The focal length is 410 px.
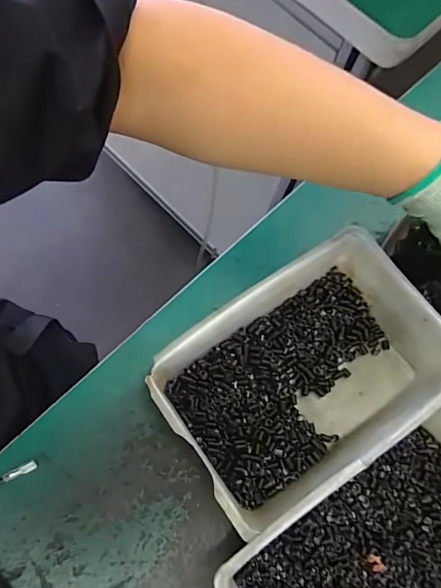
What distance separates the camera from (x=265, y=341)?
0.33m

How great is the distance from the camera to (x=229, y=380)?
31.0cm

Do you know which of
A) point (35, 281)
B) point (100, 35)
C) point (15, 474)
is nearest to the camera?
point (100, 35)

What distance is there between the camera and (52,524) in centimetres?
26.3

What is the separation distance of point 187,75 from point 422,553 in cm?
35.6

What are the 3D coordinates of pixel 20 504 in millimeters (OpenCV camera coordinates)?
(-151, 159, 266)

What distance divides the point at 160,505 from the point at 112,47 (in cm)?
29.1

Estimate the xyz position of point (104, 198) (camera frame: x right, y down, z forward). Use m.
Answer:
(-0.330, -0.237, 1.158)

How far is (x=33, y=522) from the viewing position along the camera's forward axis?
10.32 inches

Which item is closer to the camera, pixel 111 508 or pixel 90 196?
pixel 111 508

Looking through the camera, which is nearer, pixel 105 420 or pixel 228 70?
pixel 228 70

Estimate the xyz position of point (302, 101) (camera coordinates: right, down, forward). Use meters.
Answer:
(0.043, -0.105, 0.279)

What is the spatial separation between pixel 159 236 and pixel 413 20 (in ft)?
2.50

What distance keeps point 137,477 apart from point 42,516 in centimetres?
7.6

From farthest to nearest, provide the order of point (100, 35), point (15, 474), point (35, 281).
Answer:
point (35, 281), point (15, 474), point (100, 35)

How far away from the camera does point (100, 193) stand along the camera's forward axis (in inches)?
45.49

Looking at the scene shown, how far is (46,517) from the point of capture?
0.869 ft

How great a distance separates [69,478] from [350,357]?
24.4 centimetres

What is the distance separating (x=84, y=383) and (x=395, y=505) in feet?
0.82

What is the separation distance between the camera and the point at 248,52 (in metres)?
0.28

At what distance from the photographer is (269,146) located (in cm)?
30.0

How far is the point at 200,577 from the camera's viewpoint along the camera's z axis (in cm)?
26.5

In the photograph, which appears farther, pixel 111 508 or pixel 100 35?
pixel 111 508
